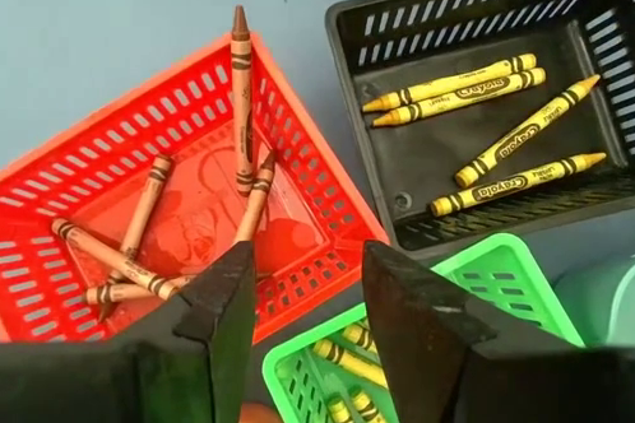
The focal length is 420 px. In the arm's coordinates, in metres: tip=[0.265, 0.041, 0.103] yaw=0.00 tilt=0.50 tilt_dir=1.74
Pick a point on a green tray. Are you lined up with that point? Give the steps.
Green tray: pixel (524, 279)
Spot straight below the gripper: (308, 256)
Gap right in the image: about 0.083 m
Gap up in the image: about -0.008 m
Image right, in the arm's axes = (cos(yaw), sin(yaw)) = (cos(0.00), sin(0.00)) = (1.000, 0.000)
Image up, in the arm's axes = (-sin(yaw), cos(yaw)) = (0.000, 1.000)
Move = gap right * image right + gap up * image up = 0.083 * (1.000, 0.000) + (-0.008) * (0.000, 1.000) = (0.083, -0.008) m
New position = tip + move = (0.265, 0.041) + (0.083, -0.008) = (0.348, 0.033) m
Length of the move = sqrt(0.083^2 + (-0.008)^2) = 0.083 m
Lined up (within 0.02 m)? 0.083 >= 0.02, so no
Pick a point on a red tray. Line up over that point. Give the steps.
Red tray: pixel (19, 238)
Spot straight below the gripper: (308, 256)
Gap right in the image: about -0.135 m
Gap up in the image: about 0.008 m
Image right, in the arm's axes = (cos(yaw), sin(yaw)) = (cos(0.00), sin(0.00)) = (1.000, 0.000)
Image up, in the arm's axes = (-sin(yaw), cos(yaw)) = (0.000, 1.000)
Move = gap right * image right + gap up * image up = -0.135 * (1.000, 0.000) + 0.008 * (0.000, 1.000) = (-0.135, 0.008) m
New position = tip + move = (0.265, 0.041) + (-0.135, 0.008) = (0.130, 0.049) m
Length of the move = sqrt((-0.135)^2 + 0.008^2) = 0.135 m
Already lined up (within 0.02 m)? 0.135 >= 0.02, so no
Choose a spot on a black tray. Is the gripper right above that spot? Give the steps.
Black tray: pixel (503, 107)
Spot straight below the gripper: (308, 256)
Gap right in the image: about 0.103 m
Gap up in the image: about 0.078 m
Image right, in the arm's axes = (cos(yaw), sin(yaw)) = (cos(0.00), sin(0.00)) = (1.000, 0.000)
Image up, in the arm's axes = (-sin(yaw), cos(yaw)) = (0.000, 1.000)
Move = gap right * image right + gap up * image up = 0.103 * (1.000, 0.000) + 0.078 * (0.000, 1.000) = (0.103, 0.078) m
New position = tip + move = (0.265, 0.041) + (0.103, 0.078) = (0.368, 0.119) m
Length of the move = sqrt(0.103^2 + 0.078^2) = 0.129 m
Lined up (within 0.02 m)? 0.129 >= 0.02, so no
